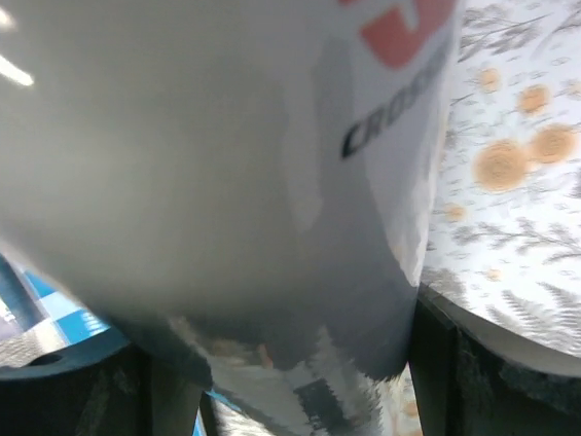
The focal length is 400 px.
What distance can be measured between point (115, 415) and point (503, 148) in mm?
332

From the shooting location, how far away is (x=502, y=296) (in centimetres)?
34.7

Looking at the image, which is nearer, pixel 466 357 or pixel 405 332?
pixel 466 357

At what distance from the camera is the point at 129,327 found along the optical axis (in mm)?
80

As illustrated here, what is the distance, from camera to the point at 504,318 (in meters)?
0.351

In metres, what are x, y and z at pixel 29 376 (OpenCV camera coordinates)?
(-0.036, 0.022, 0.055)

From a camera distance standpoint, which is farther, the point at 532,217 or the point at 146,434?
the point at 532,217

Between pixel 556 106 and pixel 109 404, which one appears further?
pixel 556 106

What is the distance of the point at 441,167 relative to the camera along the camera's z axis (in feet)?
1.087

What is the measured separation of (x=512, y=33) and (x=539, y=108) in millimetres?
60

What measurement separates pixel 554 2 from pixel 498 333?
0.307 metres

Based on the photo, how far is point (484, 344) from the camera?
0.079m

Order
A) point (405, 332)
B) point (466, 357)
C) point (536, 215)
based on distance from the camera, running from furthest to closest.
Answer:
1. point (536, 215)
2. point (405, 332)
3. point (466, 357)

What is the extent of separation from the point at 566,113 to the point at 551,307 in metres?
0.166

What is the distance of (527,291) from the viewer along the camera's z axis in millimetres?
341

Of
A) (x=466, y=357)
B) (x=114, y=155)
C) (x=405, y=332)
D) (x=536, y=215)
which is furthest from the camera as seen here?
(x=536, y=215)

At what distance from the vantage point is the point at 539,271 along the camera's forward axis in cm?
33.5

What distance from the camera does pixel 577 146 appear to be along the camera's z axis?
30.5 centimetres

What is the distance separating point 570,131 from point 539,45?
2.73 inches

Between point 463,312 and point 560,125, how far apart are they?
0.279m

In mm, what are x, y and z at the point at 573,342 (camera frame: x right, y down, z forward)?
(255, 112, 343)

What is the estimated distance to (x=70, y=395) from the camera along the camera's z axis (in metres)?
0.057

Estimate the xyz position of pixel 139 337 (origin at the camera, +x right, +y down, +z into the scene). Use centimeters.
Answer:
(-3.1, 2.5, 8.4)
